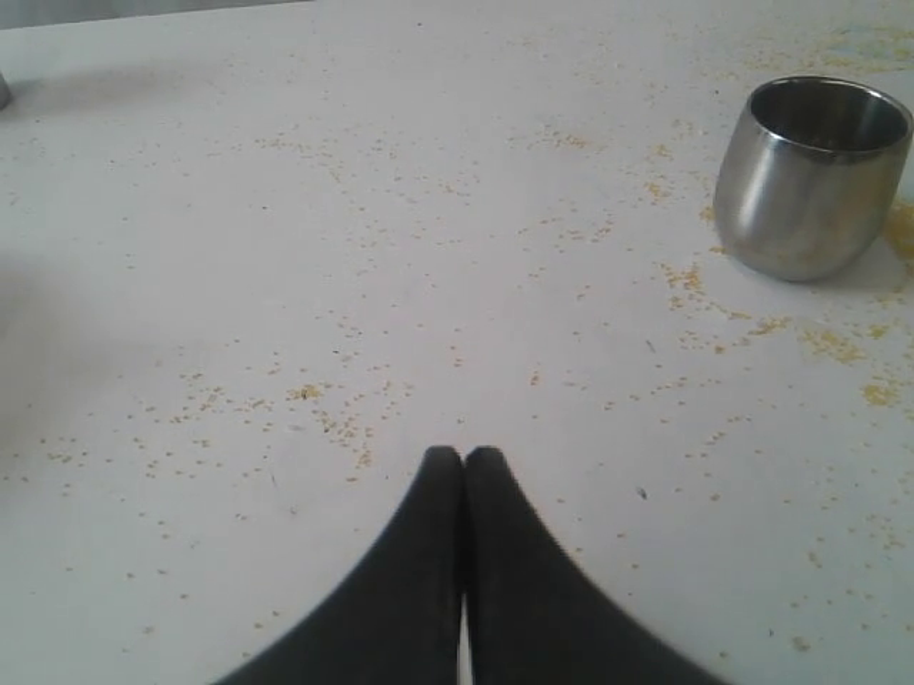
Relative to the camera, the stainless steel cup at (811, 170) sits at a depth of 11.6 inches.
